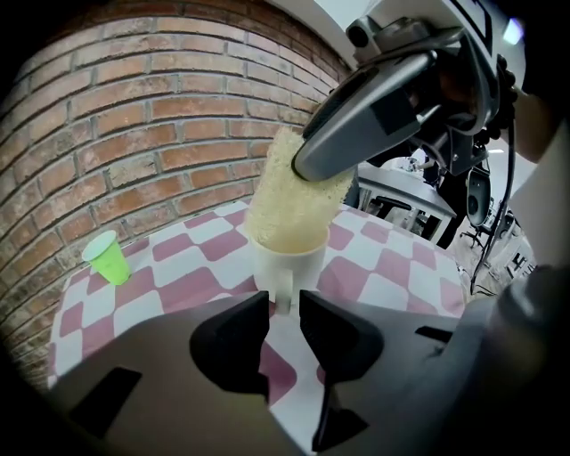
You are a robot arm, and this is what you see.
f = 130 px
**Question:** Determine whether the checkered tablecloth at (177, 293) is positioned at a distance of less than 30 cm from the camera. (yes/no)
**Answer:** Yes

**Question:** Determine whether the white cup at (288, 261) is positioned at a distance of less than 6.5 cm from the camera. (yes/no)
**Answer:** No

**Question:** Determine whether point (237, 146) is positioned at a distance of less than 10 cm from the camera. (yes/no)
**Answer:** No

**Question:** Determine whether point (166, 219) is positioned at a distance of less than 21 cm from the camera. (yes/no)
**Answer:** No

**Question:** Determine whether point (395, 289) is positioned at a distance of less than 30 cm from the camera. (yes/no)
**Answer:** Yes

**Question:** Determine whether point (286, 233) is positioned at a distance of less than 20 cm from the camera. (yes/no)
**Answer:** Yes

